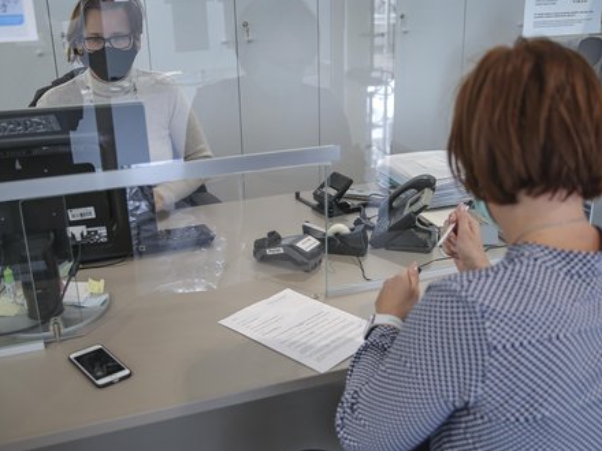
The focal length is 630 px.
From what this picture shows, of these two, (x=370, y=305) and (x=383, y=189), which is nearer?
(x=370, y=305)

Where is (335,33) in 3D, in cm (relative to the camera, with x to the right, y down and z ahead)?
(16, -85, 277)

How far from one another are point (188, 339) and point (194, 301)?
7.4 inches

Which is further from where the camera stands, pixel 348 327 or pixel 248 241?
pixel 248 241

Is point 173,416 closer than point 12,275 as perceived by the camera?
Yes

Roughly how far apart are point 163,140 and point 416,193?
757 millimetres

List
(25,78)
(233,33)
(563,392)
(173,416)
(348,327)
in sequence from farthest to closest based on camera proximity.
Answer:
(233,33), (25,78), (348,327), (173,416), (563,392)

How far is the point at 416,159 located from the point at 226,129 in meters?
0.98

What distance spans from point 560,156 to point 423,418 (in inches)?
16.2

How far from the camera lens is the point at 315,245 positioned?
168cm

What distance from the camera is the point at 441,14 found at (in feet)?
8.86

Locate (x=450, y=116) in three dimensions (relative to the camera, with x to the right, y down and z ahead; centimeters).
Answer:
(23, -17, 96)

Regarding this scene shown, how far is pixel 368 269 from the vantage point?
165cm

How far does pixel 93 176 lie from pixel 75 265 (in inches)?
11.3

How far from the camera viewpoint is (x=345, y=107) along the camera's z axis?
8.01ft

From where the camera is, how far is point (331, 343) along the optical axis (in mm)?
1314

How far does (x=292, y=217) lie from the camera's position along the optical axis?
1.83m

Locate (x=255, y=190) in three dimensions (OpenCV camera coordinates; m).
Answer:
(-0.13, -0.10, 1.73)

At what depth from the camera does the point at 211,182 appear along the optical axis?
155 cm

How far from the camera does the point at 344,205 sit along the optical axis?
195cm

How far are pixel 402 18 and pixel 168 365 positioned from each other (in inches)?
85.2

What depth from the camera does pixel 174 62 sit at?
8.01ft

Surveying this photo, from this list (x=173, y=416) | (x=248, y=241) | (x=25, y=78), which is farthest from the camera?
(x=25, y=78)
